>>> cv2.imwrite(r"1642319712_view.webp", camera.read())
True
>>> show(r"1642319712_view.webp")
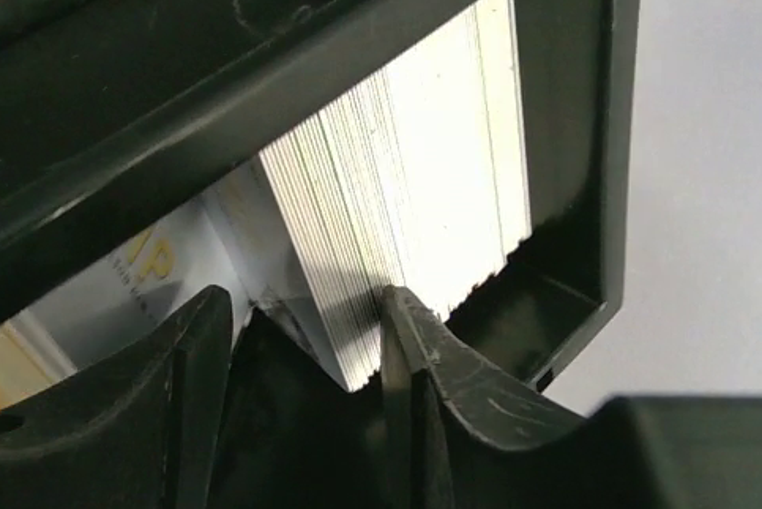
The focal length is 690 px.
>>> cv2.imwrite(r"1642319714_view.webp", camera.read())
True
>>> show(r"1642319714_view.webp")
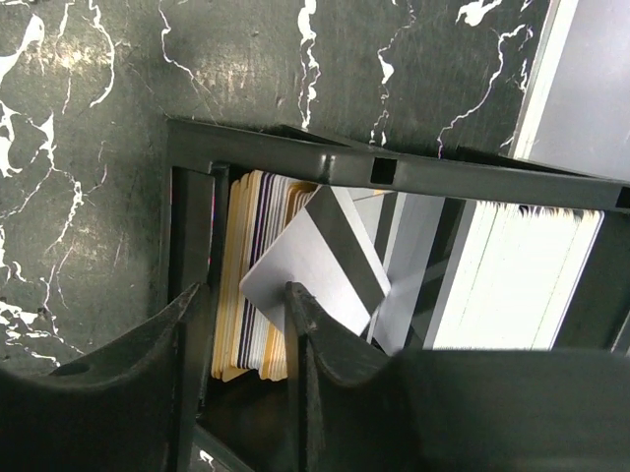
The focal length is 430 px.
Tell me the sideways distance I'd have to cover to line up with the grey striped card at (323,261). 0.030 meters right.
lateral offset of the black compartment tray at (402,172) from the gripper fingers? 0.044 meters right.
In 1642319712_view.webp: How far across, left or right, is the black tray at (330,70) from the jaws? 0.007 meters right.
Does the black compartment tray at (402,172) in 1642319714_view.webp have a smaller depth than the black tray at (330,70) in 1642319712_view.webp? No.
